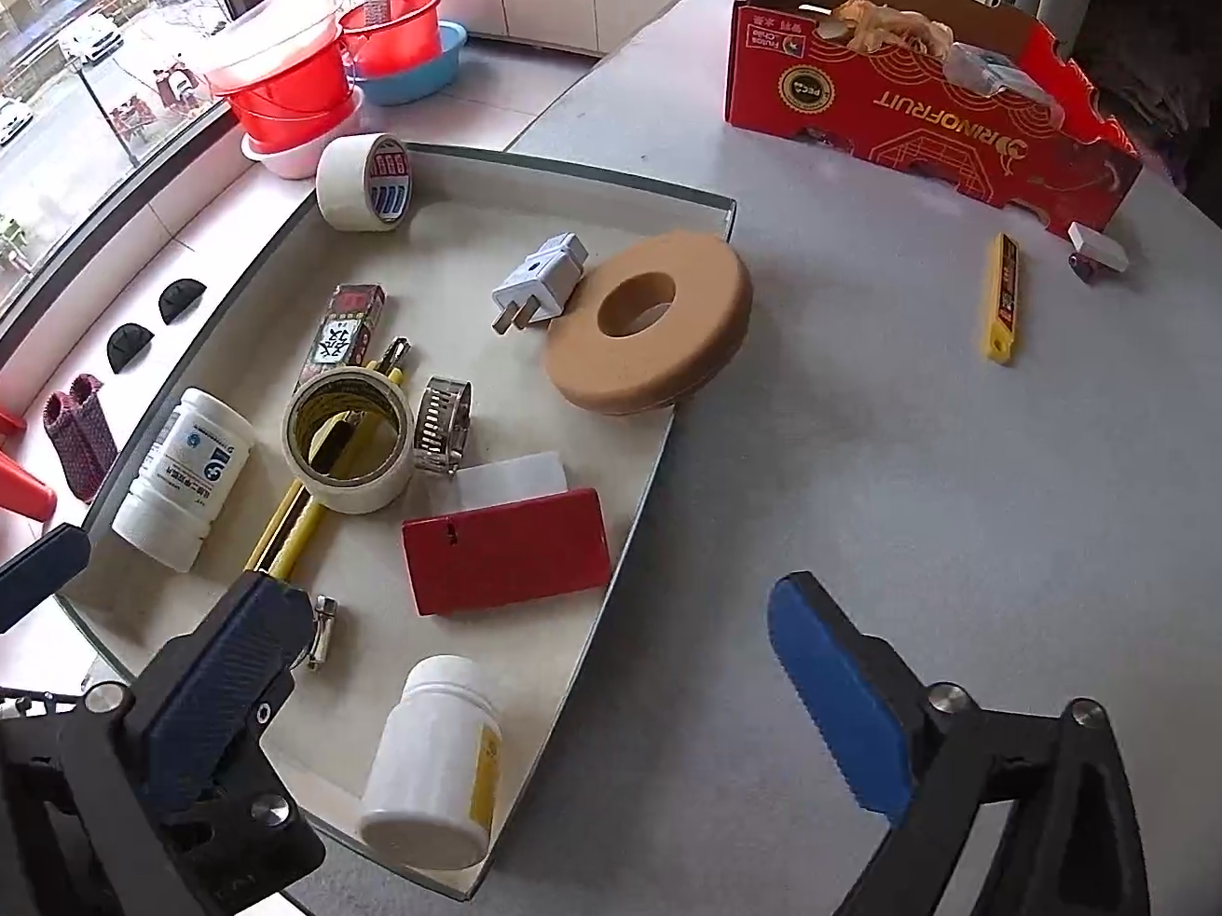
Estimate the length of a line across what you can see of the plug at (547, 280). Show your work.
Real size: about 5.2 cm
Edges: (497, 330), (584, 246)
Size in the image = sqrt((584 - 497)^2 + (330 - 246)^2) = 121 px
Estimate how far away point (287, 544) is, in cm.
20.0
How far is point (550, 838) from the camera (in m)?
0.153
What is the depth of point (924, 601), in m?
0.173
